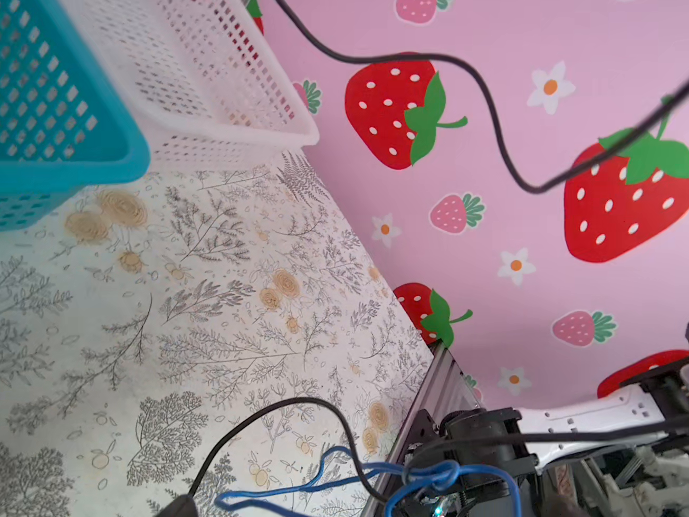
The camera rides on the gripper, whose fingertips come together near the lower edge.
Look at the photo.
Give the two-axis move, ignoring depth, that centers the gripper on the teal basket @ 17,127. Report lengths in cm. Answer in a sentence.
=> The planar move that aligns the end effector with the teal basket @ 17,127 is 24.9 cm left and 8.5 cm up.
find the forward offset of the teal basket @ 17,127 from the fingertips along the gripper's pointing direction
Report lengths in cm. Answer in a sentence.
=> Looking down the gripper's axis, the fingertips are behind the teal basket @ 17,127 by 22.1 cm.
